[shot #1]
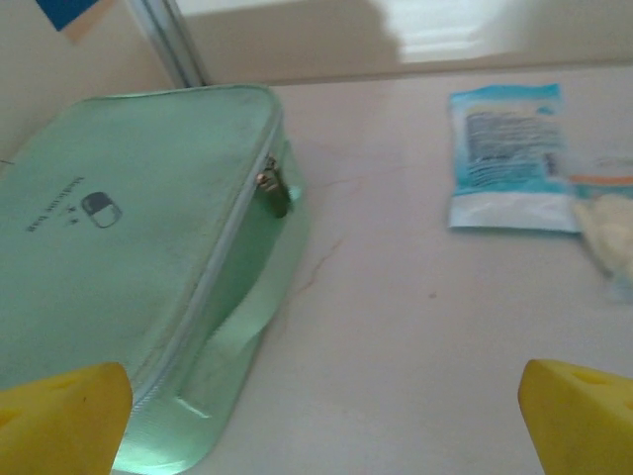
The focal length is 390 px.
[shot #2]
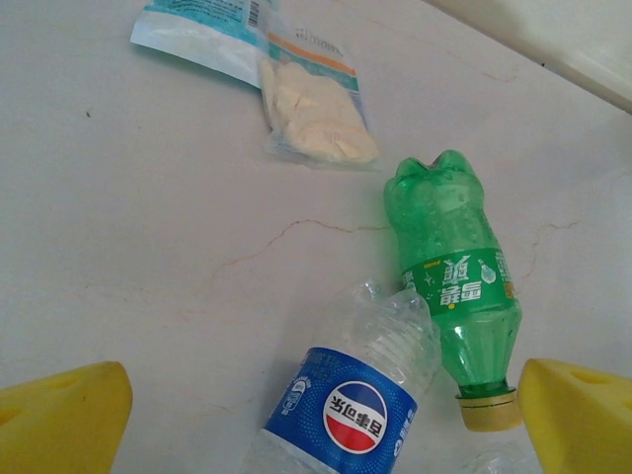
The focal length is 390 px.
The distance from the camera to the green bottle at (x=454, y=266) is 21 cm.
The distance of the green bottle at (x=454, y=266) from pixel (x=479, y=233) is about 3 cm.
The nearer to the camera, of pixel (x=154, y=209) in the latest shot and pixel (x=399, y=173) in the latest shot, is pixel (x=154, y=209) in the latest shot.
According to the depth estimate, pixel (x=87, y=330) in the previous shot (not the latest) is 18 cm from the camera.
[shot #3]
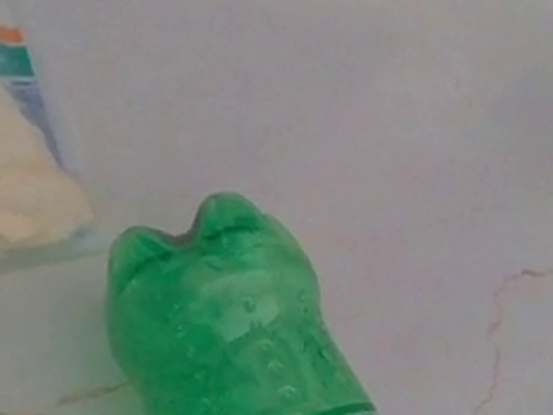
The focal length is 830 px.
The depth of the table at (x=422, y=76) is 40 cm.
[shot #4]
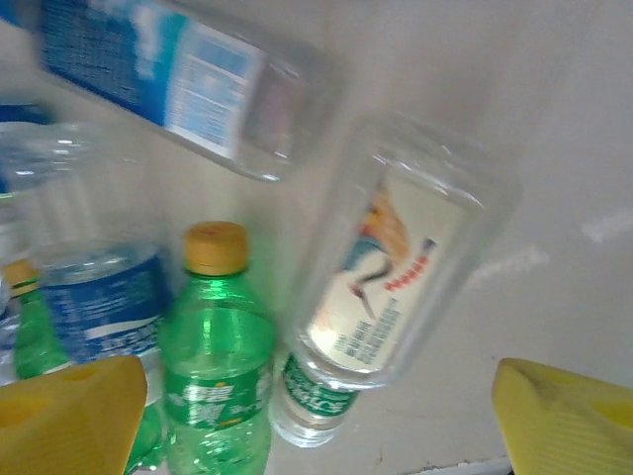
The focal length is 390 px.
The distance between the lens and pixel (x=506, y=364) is 9 cm.
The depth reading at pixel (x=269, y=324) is 20 cm.
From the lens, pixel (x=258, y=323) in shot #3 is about 21 cm away.
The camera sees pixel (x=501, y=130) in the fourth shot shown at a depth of 15 cm.
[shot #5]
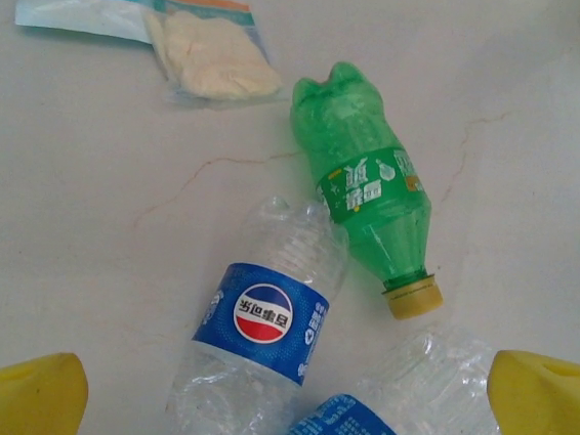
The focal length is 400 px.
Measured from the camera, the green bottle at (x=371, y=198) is 22 cm away.
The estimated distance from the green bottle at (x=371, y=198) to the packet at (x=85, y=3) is 22 cm.
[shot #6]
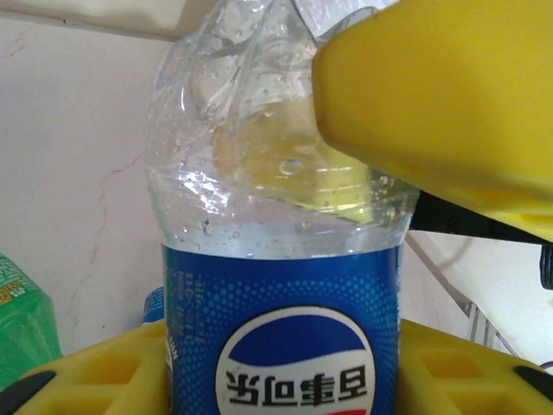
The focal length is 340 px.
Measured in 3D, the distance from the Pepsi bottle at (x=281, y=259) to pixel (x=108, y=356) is 5 cm.
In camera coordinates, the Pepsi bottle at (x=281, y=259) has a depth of 6 cm.
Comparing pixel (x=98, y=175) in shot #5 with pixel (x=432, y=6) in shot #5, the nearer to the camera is pixel (x=98, y=175) in shot #5.
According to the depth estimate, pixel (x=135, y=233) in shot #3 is 22 cm from the camera.
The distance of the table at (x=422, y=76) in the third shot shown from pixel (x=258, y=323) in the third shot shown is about 22 cm.
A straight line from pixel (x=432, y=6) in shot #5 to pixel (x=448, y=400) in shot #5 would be 38 cm long.
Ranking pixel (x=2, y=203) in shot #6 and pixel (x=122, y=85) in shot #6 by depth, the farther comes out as pixel (x=122, y=85) in shot #6.
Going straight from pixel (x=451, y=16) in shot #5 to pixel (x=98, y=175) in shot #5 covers 38 cm.
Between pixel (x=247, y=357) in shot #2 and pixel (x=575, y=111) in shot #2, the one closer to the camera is pixel (x=247, y=357) in shot #2.
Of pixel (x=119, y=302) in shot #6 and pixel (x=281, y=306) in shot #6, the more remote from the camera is pixel (x=119, y=302) in shot #6.
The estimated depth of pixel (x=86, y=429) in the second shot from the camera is 8 cm.
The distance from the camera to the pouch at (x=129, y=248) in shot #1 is 21 cm.
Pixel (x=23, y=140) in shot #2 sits 19 cm from the camera.
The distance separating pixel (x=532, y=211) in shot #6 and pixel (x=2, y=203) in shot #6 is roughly 34 cm.
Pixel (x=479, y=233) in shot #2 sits 22 cm from the camera.
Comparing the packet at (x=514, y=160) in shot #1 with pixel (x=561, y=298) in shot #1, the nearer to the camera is pixel (x=561, y=298) in shot #1.
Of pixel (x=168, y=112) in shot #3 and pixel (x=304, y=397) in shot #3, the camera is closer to pixel (x=304, y=397) in shot #3.
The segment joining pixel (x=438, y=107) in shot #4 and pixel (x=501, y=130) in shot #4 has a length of 3 cm.
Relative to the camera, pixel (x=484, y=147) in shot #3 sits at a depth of 39 cm.
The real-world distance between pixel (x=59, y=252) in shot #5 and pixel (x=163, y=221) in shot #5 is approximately 6 cm.
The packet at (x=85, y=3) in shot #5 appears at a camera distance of 26 cm.
